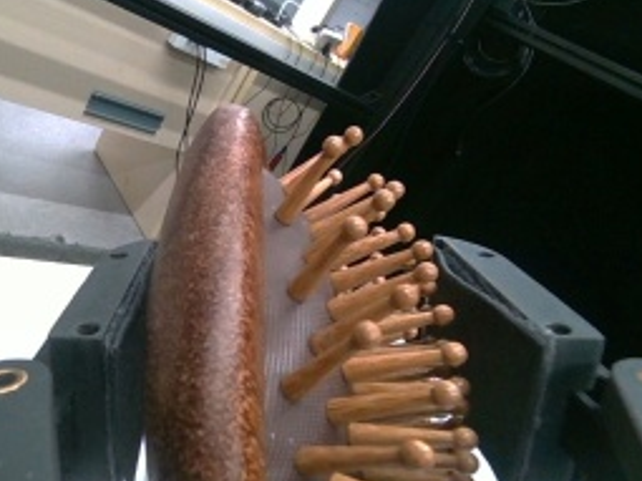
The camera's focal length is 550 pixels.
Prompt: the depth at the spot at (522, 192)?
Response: 1.34 metres.

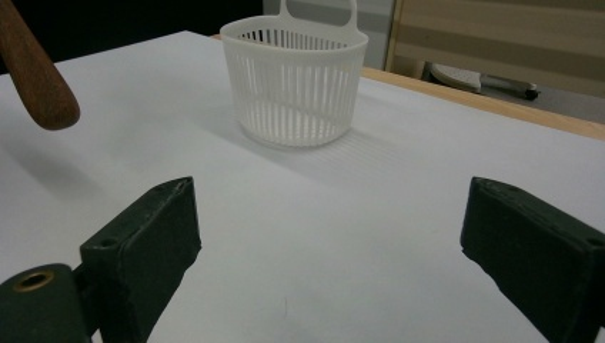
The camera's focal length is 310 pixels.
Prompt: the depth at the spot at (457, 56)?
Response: 1.30 metres.

